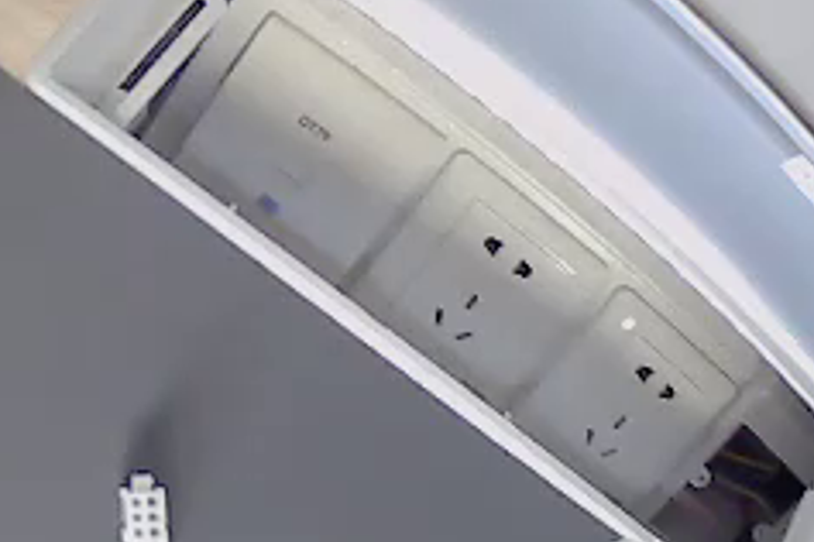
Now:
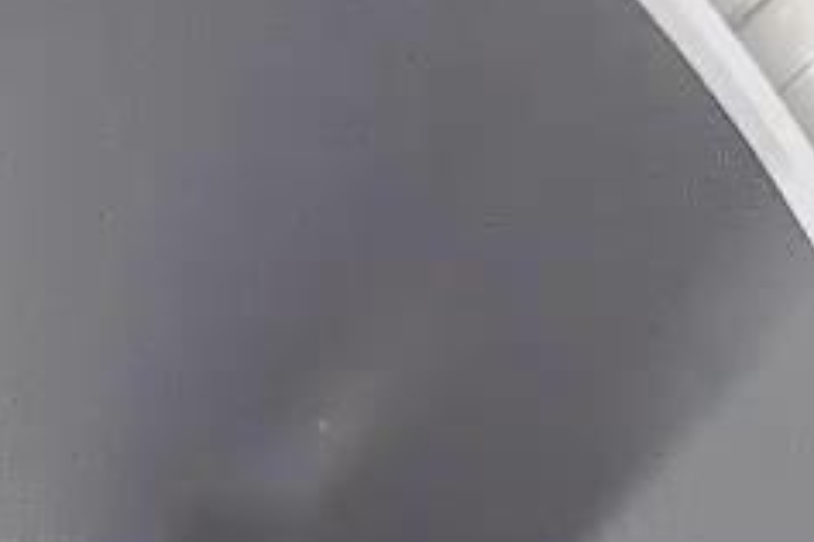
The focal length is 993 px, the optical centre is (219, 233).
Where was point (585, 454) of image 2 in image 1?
[245, 396]
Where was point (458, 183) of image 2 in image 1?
[186, 318]
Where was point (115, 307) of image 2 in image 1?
[92, 366]
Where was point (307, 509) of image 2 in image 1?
[156, 419]
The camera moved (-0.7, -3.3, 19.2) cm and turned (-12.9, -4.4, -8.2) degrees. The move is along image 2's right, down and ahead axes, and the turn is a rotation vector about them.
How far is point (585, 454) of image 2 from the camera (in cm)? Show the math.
Match in image 1: (245, 396)
Lens distortion: too large to triangulate
Estimated depth ≈ 7.8 cm
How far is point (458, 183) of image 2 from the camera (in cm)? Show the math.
Match in image 1: (186, 318)
Lens distortion: small
With the camera's turn undone = (186, 318) rotated by (12.9, 4.4, 8.2) degrees = (267, 94)
Disparity in x = 267 - 458 = -191 px
Pixels from centre = 267 - 219 = 48 px
Depth = (focal length * move right - pixels from centre * move ahead) / disparity = (993 * (-0.7) - 48 * 19.2) / (-191) = (-695.1 - 921.6) / (-191) = -1616.7 / (-191) = 8.5 cm
